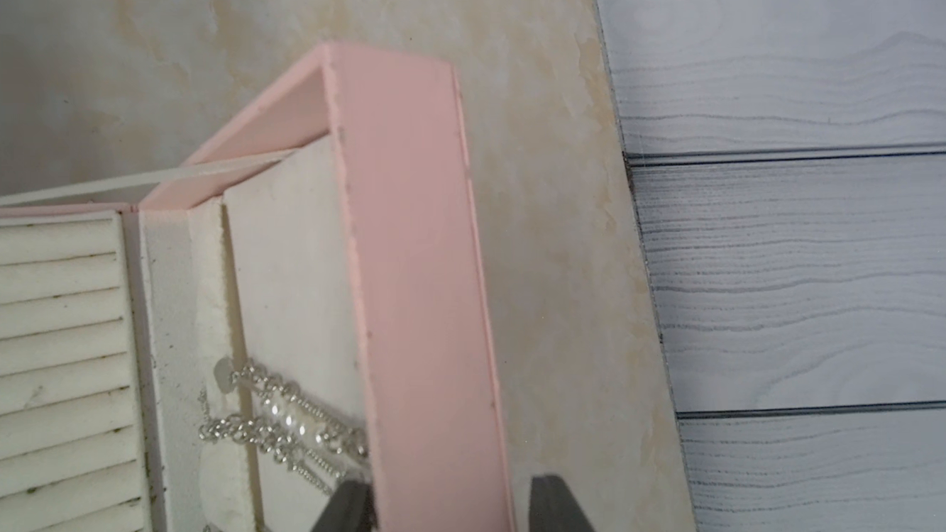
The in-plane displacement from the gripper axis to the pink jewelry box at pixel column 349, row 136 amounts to 1.8 centimeters to the left and 6.2 centimeters up.
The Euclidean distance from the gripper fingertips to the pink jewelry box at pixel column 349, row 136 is 6.7 centimeters.
